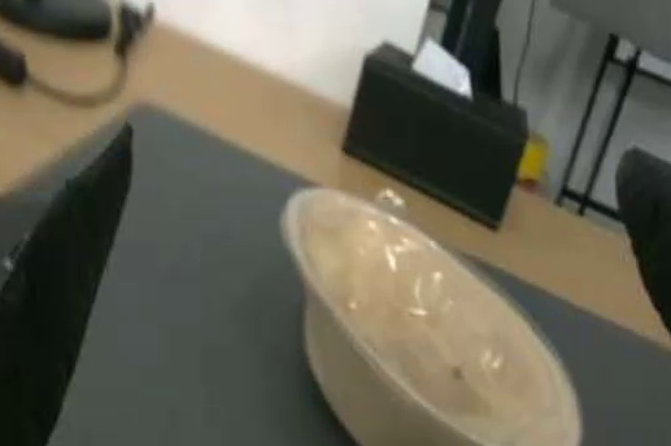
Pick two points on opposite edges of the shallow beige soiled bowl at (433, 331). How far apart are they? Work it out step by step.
Physical size ≈ 13.4 cm
Edge pixels: (331, 410), (492, 286)
Size in pixels = √((492 - 331)² + (410 - 286)²) = 203 px
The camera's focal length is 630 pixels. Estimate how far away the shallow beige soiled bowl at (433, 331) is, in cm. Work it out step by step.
Distance from the camera = focal length · physical size / size in pixels = 630 · 13.4 / 203 = 41.6 cm
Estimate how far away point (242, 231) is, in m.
0.53
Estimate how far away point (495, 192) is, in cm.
73.2
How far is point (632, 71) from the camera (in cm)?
213.6
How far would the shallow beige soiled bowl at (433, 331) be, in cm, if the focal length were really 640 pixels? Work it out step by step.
Distance from the camera = focal length · physical size / size in pixels = 640 · 13.4 / 203 = 42.2 cm
